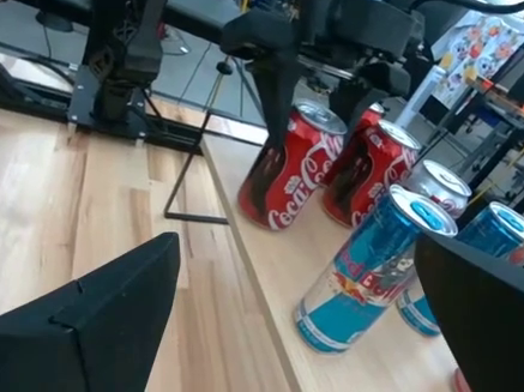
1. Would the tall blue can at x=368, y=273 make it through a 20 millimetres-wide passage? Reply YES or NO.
NO
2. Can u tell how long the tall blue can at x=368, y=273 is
Roughly 140 millimetres.
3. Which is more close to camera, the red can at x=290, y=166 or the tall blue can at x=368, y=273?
Closer: the tall blue can
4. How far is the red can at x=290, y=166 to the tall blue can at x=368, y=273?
approx 124 millimetres
